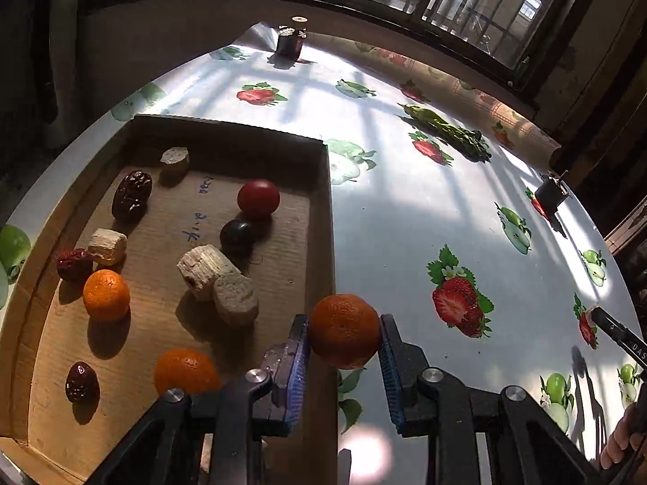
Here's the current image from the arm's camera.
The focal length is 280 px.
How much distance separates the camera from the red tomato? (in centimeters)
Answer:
19.0
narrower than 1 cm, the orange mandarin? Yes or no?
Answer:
No
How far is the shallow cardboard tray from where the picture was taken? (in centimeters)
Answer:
18.7
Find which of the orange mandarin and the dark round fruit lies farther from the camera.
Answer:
dark round fruit
